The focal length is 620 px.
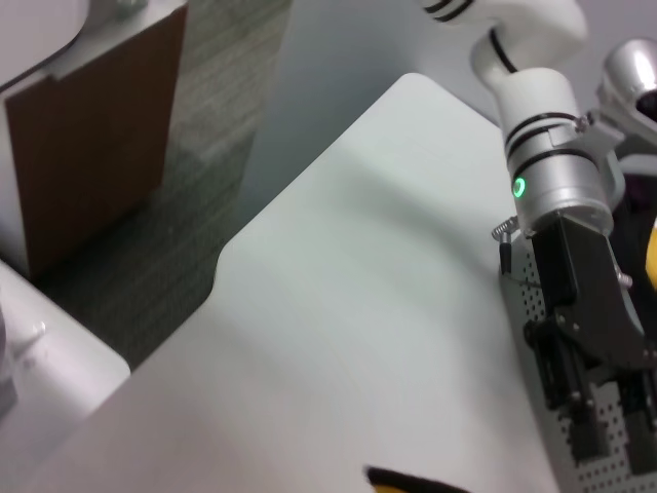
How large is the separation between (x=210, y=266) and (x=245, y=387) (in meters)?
0.964

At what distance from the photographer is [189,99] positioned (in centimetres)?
168.5

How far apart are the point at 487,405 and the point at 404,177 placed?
0.265m

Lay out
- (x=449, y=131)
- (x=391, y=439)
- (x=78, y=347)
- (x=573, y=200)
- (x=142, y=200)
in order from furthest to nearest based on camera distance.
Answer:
(x=142, y=200)
(x=78, y=347)
(x=449, y=131)
(x=391, y=439)
(x=573, y=200)

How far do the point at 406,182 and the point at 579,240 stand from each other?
0.287 m

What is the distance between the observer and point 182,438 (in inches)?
19.29

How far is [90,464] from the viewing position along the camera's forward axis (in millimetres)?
460

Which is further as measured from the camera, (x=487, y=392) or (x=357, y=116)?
(x=357, y=116)

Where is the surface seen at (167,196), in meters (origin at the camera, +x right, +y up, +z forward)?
(-0.407, 0.126, 1.516)

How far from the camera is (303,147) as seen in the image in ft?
3.295

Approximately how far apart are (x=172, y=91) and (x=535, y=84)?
34.51 inches

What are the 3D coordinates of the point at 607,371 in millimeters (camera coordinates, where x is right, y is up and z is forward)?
(172, -78, 396)

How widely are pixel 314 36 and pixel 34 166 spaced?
512 mm

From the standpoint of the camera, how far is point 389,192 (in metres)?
0.683

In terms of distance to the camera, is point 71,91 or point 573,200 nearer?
point 573,200

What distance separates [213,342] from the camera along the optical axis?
0.536m

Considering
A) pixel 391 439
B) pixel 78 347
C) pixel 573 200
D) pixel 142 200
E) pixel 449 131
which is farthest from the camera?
pixel 142 200

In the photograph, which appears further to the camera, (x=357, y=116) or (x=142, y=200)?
(x=142, y=200)

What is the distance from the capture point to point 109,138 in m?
1.142

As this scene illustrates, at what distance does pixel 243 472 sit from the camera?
0.492 metres

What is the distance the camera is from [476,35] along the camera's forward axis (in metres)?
0.728

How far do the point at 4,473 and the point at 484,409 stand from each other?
1.932 feet

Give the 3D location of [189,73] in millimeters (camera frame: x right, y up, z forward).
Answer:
(-404, 485, 1732)
